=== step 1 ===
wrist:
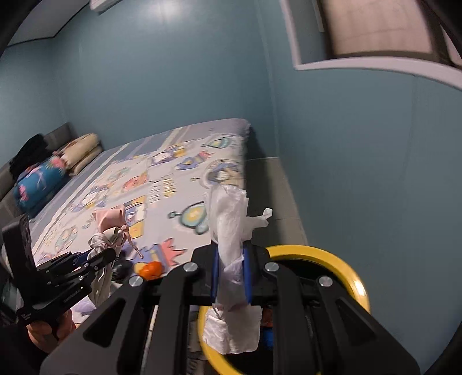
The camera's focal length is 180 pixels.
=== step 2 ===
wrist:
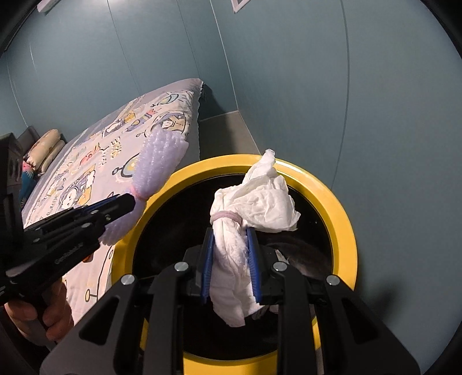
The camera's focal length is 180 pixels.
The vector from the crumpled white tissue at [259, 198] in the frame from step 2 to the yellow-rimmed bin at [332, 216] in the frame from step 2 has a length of 0.09 m.
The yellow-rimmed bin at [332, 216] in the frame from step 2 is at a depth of 0.16 m.
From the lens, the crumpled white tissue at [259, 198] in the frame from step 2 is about 0.13 m away.
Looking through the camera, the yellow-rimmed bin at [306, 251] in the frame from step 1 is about 0.29 m away.
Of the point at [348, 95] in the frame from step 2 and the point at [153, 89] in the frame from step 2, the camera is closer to the point at [348, 95] in the frame from step 2.
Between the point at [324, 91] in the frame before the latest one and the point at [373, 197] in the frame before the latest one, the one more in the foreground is the point at [373, 197] in the frame before the latest one.
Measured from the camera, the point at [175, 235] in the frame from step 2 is 0.25 m away.
